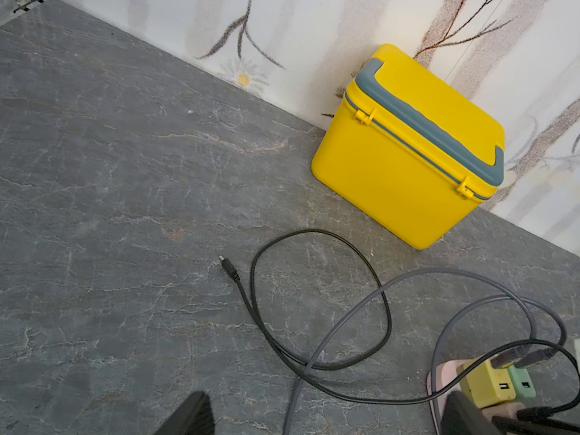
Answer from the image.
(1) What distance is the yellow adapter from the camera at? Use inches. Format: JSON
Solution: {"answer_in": 13.5}
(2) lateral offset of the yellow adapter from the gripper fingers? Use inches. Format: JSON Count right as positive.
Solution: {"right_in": 6.3}
